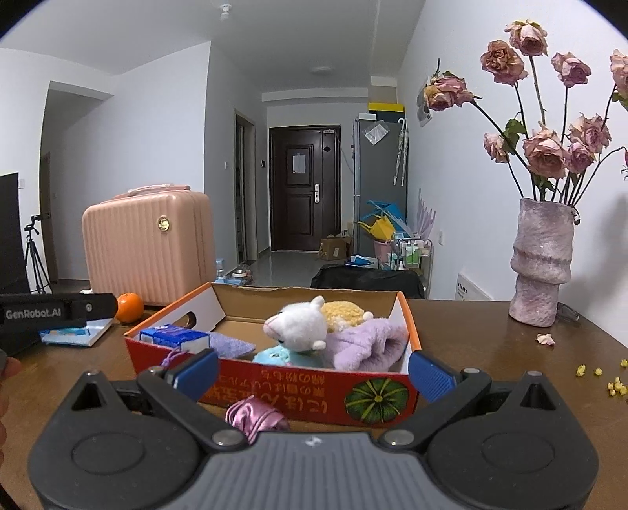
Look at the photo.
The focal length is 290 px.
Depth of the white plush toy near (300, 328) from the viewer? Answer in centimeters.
26.8cm
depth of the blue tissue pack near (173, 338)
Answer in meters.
0.285m
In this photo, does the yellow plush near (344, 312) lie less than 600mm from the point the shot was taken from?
yes
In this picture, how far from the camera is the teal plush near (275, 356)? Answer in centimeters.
32.1cm
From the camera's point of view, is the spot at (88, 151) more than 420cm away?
no
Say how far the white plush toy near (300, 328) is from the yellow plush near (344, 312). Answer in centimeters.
8.3cm
